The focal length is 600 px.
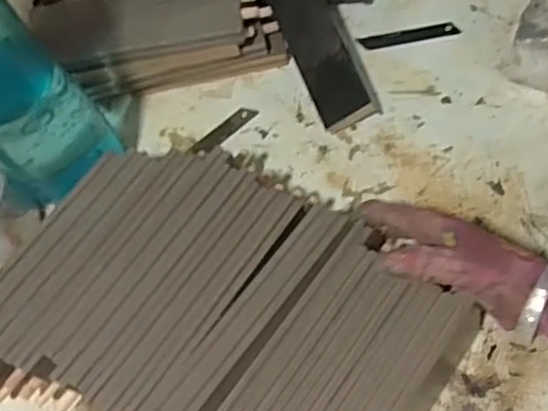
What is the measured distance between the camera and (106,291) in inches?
18.57

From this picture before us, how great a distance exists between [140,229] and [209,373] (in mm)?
136

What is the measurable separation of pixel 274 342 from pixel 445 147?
0.249m

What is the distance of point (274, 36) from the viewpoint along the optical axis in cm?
61.9

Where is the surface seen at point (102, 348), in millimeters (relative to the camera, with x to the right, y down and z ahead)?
(-120, 105, 448)

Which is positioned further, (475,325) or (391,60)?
(391,60)

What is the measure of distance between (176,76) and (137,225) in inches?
7.49

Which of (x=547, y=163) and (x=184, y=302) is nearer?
(x=184, y=302)

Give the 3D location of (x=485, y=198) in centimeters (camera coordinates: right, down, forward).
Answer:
(18.5, -0.6, 50.9)

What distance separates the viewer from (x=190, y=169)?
1.661ft

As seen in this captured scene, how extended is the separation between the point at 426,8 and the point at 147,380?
449mm

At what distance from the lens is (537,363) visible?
0.427 meters

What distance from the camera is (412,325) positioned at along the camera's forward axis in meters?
0.402

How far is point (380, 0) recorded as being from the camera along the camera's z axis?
25.29 inches

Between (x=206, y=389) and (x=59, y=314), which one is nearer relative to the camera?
(x=206, y=389)

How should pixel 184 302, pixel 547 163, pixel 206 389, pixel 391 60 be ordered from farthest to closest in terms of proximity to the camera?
pixel 391 60 > pixel 547 163 > pixel 184 302 > pixel 206 389

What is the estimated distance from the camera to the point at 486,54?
1.922 ft

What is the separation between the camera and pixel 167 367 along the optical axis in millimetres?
428

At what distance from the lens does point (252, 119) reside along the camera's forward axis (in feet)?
1.977

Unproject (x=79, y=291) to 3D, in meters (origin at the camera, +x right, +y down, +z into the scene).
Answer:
(-0.142, 0.067, 0.476)

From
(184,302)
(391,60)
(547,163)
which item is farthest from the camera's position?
(391,60)

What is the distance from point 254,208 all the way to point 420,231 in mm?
131

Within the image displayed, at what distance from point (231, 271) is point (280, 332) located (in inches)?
2.49
